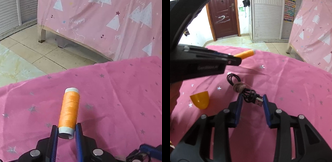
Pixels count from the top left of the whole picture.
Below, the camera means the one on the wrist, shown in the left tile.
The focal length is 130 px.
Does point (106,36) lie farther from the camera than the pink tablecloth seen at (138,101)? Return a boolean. true
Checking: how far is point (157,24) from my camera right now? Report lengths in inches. It's roughly 32.5 in from the lens.
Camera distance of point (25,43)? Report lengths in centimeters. Its depth is about 154.2 cm.
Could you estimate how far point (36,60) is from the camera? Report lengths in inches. Approximately 52.8 in.
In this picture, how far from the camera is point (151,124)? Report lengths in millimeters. About 180 mm.
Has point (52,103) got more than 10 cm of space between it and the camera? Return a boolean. true
